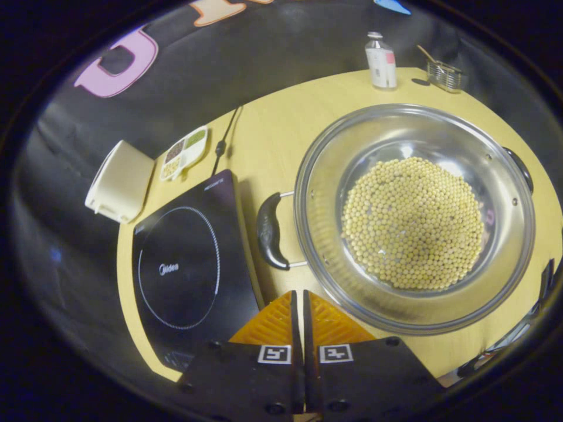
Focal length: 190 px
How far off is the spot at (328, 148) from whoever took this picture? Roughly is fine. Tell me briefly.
8 inches or so.
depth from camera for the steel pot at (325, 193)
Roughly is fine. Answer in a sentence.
I'd estimate 8 inches.
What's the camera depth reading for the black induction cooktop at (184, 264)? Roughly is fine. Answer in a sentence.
It's roughly 9 inches from the lens.
